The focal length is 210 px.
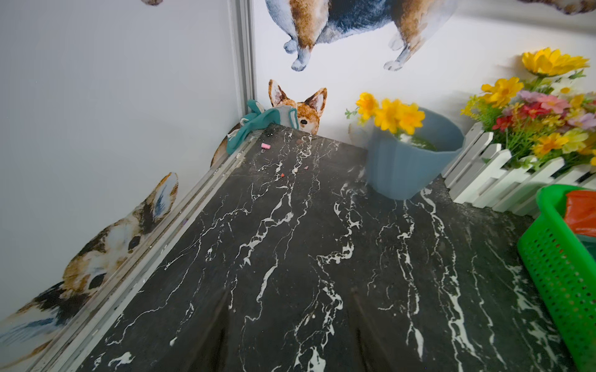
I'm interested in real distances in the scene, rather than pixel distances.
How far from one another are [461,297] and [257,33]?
56.9 centimetres

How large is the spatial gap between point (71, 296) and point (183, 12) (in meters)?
0.390

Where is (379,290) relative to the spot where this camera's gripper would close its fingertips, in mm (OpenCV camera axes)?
(120, 90, 190)

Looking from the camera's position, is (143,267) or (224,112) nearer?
(143,267)

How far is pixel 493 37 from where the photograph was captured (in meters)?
0.332

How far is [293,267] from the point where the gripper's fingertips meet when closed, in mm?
213

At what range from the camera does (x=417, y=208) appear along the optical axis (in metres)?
0.390

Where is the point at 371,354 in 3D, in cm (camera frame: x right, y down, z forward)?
(2.9, 5.9, 7.6)

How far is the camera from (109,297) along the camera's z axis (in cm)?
29.6

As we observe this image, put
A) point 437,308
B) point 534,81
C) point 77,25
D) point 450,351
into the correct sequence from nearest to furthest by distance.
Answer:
point 77,25 < point 450,351 < point 437,308 < point 534,81

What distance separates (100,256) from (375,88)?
1.782 feet

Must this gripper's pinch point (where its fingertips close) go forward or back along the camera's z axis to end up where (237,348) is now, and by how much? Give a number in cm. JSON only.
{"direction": "back", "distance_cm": 3.3}

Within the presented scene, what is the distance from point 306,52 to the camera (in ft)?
1.443

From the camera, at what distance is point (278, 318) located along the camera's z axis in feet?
0.836

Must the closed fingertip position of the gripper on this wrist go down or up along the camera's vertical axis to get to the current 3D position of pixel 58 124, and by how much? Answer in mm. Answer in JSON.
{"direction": "up", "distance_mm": 104}

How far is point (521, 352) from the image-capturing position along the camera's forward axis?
250mm

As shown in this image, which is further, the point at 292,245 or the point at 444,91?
the point at 444,91

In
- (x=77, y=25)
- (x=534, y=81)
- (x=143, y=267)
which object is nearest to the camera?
(x=77, y=25)

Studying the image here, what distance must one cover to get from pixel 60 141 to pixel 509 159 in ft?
1.935

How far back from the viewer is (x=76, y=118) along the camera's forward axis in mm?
219

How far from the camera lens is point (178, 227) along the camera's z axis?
0.348 metres

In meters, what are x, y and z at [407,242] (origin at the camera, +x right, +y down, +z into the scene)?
(0.188, 0.092, 0.339)

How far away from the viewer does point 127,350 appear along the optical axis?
0.730 feet

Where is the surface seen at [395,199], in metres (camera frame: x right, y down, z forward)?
(0.197, 0.032, 0.398)

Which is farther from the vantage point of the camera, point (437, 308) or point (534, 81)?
point (534, 81)

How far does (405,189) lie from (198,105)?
0.402 meters

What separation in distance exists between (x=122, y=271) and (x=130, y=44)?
0.300 m
